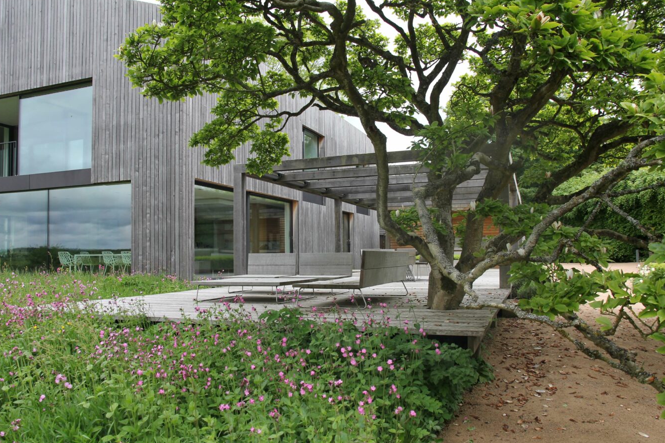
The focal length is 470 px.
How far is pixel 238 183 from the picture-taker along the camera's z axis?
8.21m

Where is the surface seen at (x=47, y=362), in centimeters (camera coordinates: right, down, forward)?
(-203, 101, 329)

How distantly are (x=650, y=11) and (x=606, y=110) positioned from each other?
176 cm

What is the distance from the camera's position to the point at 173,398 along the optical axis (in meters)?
2.70

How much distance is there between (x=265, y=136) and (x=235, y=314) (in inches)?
110

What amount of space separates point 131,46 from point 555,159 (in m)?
5.08

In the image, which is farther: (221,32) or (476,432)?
(221,32)

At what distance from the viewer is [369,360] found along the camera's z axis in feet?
9.44

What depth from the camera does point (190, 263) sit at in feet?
33.2

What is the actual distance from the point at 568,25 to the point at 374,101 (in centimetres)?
265

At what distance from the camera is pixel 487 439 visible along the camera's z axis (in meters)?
3.10

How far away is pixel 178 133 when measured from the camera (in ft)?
33.5

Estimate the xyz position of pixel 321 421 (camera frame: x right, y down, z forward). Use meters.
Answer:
(-0.06, 1.03, 2.39)

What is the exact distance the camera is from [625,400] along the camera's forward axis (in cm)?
393

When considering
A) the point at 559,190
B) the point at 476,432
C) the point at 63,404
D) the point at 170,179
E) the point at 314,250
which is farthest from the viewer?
the point at 559,190

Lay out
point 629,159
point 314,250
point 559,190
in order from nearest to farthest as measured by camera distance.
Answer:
point 629,159, point 314,250, point 559,190

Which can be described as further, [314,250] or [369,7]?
[314,250]

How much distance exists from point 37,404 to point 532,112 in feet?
13.8

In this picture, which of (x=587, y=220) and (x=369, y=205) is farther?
(x=369, y=205)

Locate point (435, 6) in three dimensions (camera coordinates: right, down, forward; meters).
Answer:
(1.16, -2.44, 5.40)

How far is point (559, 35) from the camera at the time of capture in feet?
7.87

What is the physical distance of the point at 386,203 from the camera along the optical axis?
14.4ft

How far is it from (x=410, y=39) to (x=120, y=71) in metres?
8.21
